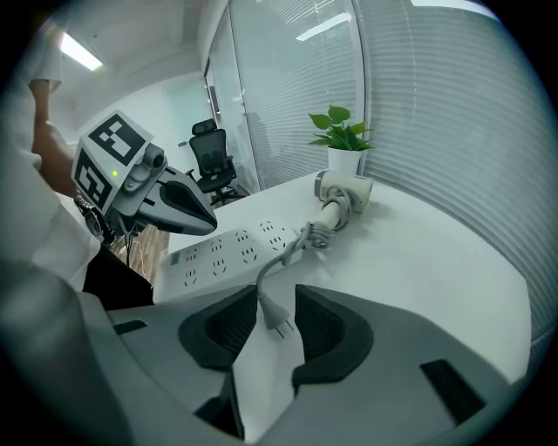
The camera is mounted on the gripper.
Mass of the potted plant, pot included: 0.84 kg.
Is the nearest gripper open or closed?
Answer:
The nearest gripper is partly open, with a gap between its dark fingertips.
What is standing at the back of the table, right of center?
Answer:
It is a green leafy plant in a white pot.
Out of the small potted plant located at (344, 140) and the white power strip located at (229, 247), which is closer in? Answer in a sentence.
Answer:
In the comparison between the small potted plant located at (344, 140) and the white power strip located at (229, 247), the closer to the camera is the white power strip.
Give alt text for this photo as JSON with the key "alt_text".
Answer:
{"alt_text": "Wrist-camera view of a gripper at a plug on a gray cord, with a power strip and a potted plant on a white table in an office."}
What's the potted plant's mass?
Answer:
0.84 kg
